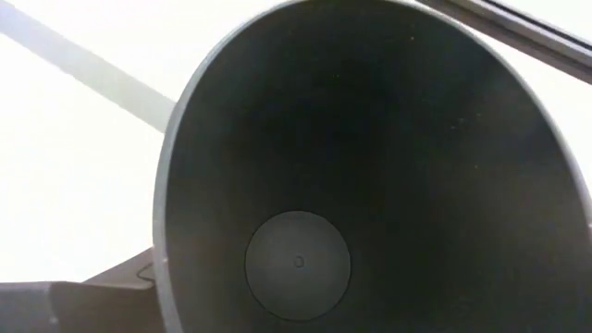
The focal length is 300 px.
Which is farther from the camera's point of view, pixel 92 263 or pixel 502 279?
pixel 92 263

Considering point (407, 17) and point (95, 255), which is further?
point (95, 255)

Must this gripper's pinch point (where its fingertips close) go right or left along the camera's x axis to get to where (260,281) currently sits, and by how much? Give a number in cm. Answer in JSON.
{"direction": "left", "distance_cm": 2.7}

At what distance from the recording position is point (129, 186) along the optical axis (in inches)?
7.16

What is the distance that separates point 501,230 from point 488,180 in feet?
0.04

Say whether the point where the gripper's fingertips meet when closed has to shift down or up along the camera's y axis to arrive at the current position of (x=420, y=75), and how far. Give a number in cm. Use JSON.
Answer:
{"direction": "up", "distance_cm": 4.2}

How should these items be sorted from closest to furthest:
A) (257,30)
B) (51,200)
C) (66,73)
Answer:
(257,30), (51,200), (66,73)

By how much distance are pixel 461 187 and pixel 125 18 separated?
265mm

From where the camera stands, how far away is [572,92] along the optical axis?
0.815 ft

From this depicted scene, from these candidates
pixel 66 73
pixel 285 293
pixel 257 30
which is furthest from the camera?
pixel 66 73

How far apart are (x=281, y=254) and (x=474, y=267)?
0.10 meters

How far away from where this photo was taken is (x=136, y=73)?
0.705 feet

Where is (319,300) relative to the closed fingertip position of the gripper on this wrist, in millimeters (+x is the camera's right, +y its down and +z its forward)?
(2, 48, 42)

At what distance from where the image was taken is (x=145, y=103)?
0.675ft

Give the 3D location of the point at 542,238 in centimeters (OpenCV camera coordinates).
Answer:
(5.2, 1.5, 6.2)

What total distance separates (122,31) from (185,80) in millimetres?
69

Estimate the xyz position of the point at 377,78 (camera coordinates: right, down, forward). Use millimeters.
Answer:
(23, -24, 81)

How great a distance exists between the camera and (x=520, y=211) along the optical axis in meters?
0.07

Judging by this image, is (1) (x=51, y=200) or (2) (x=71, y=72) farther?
(2) (x=71, y=72)

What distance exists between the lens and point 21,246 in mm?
163

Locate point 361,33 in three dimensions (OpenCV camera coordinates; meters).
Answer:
(0.016, -0.032, 0.070)

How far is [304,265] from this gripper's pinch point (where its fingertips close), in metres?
0.05

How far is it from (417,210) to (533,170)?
3.8cm

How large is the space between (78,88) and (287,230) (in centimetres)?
17.8

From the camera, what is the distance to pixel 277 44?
6.7 centimetres

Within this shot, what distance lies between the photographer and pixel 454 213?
8.5 centimetres

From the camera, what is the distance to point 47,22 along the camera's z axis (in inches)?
8.87
